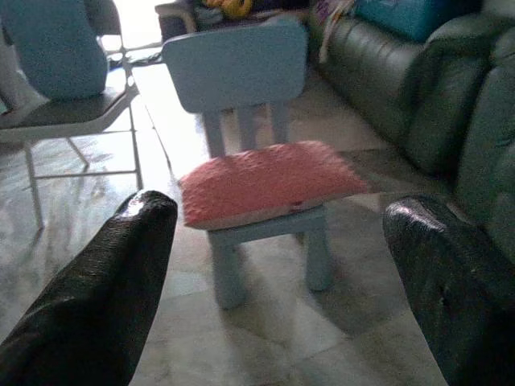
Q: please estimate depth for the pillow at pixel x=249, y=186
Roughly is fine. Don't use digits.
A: Seventy-four centimetres
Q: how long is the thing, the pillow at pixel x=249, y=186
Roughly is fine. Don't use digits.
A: Forty centimetres
